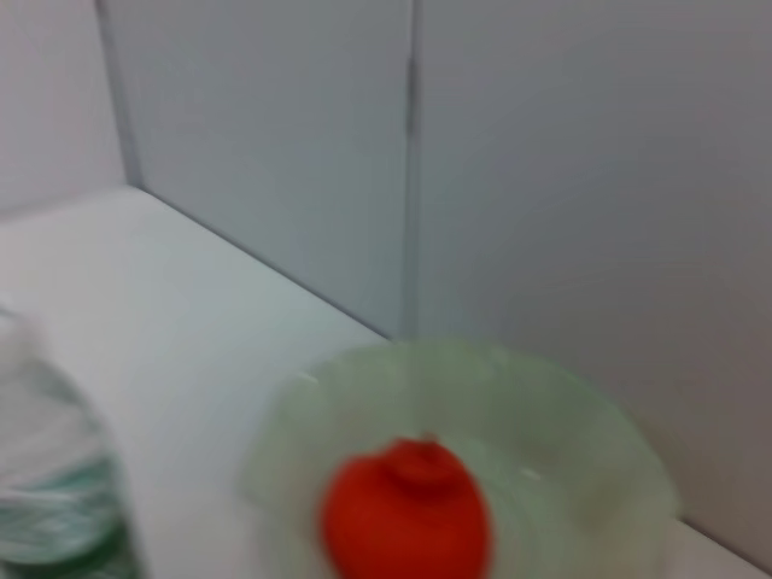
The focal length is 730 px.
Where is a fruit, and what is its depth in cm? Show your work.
Pixel: (407, 513)
Edge pixels: (321, 509), (487, 509)
Apparent span = 487 - 321 = 166 px
Physical span: about 8.4 cm
Distance from the camera = focal length * physical span / apparent span = 730 * 8.4 / 166 = 36.9 cm
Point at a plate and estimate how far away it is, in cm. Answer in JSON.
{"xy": [579, 448], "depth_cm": 42.3}
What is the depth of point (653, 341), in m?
0.400
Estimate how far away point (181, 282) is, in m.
0.631
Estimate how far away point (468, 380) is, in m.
0.463
